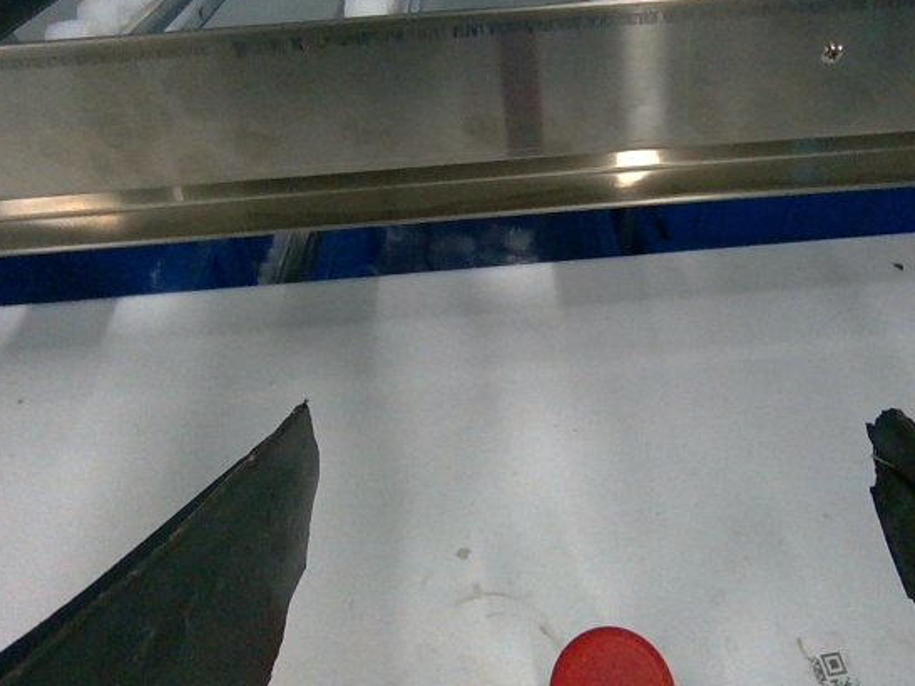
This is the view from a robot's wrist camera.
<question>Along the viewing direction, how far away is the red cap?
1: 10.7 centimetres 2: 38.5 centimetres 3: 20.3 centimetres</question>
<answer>3</answer>
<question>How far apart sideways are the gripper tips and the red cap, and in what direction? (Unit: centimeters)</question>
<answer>right: 1.4 centimetres</answer>
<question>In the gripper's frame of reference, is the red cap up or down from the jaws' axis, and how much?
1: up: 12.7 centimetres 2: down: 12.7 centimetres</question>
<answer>2</answer>
